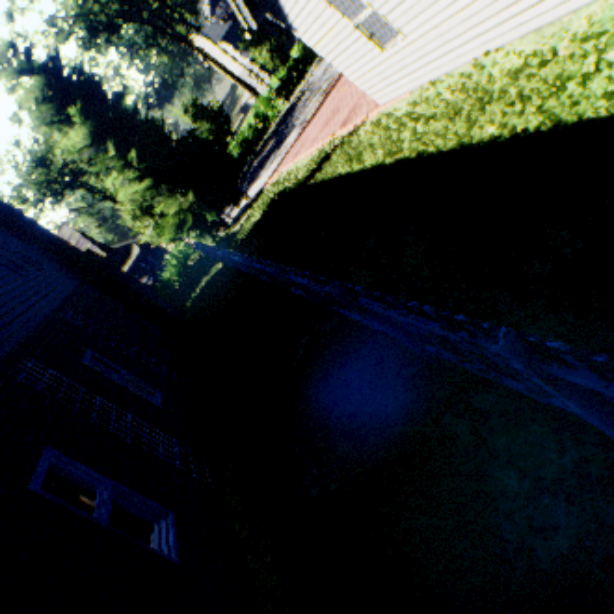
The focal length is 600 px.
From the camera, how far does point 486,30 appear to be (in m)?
9.21

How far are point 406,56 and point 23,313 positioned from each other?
843 centimetres

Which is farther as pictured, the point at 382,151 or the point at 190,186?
the point at 190,186

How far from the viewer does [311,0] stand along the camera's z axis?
11406mm

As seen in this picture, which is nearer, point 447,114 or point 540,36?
point 540,36

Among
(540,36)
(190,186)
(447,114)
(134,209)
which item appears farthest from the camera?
(134,209)

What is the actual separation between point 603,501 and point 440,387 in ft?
7.02

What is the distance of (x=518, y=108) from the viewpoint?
7.27m

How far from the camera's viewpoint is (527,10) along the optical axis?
8307mm

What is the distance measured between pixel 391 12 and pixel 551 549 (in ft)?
30.1

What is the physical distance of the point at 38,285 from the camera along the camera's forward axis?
43.8ft

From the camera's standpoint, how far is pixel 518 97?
24.6 feet

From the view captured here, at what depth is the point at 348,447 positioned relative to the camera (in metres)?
6.34

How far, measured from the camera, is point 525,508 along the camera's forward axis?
4.01 metres

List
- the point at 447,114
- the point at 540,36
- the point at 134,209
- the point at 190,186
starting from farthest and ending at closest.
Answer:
the point at 134,209
the point at 190,186
the point at 447,114
the point at 540,36

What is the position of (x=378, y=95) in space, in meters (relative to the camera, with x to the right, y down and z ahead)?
(1.57, -4.71, 13.49)

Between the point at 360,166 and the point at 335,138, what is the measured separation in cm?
568

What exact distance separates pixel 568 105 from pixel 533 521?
449 centimetres

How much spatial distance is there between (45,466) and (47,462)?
10 cm

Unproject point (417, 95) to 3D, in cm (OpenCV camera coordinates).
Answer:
(213, -410, 1180)

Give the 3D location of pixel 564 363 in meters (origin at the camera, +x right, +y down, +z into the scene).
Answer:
(1.18, 0.26, 2.82)

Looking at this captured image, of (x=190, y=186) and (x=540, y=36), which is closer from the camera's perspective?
(x=540, y=36)

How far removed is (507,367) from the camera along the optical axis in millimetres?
3960
